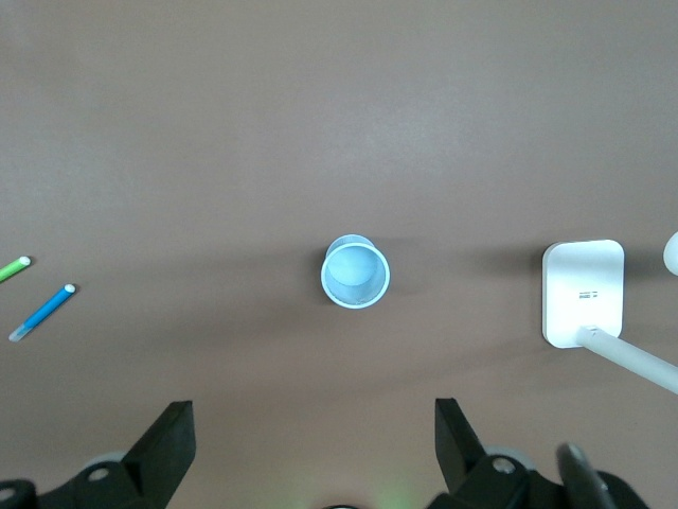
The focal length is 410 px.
Looking at this photo, what's the depth of the blue cup @ (354, 271), in centimeters? Round it. Leave out the unit.
=> 63
What depth would a depth sensor at the camera report for the point at (34, 104), in centimeters? Round it. Leave out the unit.
=> 59
If I'm looking through this camera, how far away is the point at (88, 347), in centimeters? Round it. Leave out the unit.
=> 66
What's the as-the-crow-flies distance from the point at (34, 104) to the blue cup @ (354, 271), in centimeters? Round it. Leave out the unit.
=> 53
Could you work out the distance between the point at (88, 347) and the point at (268, 198), in centimeters? Round it. Leave out the unit.
=> 38
Let me know whether the point at (268, 198) is farther from the camera than 100 cm.
=> nope
Could you estimate how far the point at (120, 129) is from the camera, in centimeters? Round it. Leave out the unit.
=> 60
How far is the point at (52, 416) from where the picture was taken, in centimeters? Round it. Leave out the unit.
=> 68
